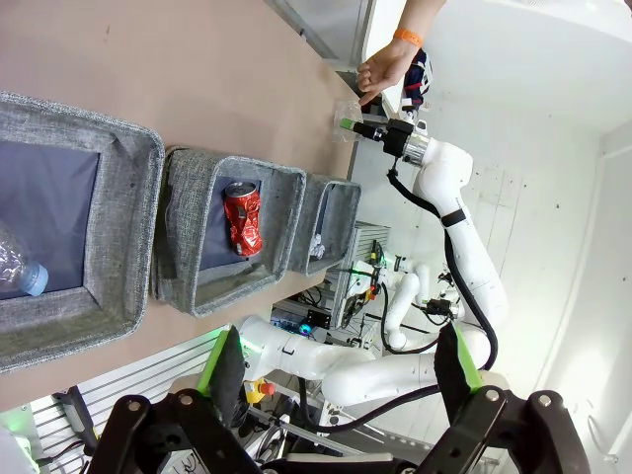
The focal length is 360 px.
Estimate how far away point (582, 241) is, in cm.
293.6
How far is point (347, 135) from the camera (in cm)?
94.0
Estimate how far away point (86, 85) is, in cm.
29.6
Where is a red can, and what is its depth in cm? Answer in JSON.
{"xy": [242, 199], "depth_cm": 55.0}
